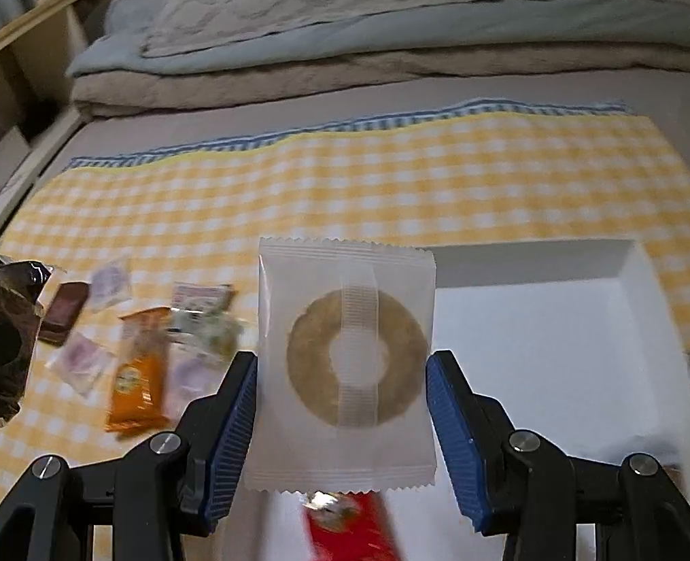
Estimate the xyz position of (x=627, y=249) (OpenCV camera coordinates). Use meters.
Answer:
(0.256, -0.024, 0.317)

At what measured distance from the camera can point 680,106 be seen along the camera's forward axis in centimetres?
50.2

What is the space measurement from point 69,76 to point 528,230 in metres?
0.987

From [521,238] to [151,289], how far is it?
15.76 inches

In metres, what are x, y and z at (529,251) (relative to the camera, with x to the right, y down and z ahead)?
(0.159, -0.024, 0.336)

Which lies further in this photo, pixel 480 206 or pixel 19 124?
pixel 19 124

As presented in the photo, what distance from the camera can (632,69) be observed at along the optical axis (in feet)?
1.957

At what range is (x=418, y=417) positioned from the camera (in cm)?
12.0

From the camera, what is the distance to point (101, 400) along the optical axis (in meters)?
0.355

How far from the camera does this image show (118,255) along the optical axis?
483mm

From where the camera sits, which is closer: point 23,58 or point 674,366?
point 674,366

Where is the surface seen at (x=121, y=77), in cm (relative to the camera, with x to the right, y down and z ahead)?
(-46.6, -41.5, 70.7)

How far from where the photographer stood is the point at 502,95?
607mm

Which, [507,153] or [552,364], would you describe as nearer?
[552,364]

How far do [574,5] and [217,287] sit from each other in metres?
0.765

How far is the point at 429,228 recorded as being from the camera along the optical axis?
0.423 m

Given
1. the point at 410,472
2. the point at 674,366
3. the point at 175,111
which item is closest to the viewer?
the point at 410,472

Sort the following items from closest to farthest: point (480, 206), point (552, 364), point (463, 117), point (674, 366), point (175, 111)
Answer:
point (674, 366), point (552, 364), point (480, 206), point (463, 117), point (175, 111)

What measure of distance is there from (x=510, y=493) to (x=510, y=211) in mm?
394

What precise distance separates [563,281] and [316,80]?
0.564 meters

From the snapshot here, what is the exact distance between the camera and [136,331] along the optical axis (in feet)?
1.285

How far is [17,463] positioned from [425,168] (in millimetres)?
571

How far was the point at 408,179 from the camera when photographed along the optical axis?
472mm
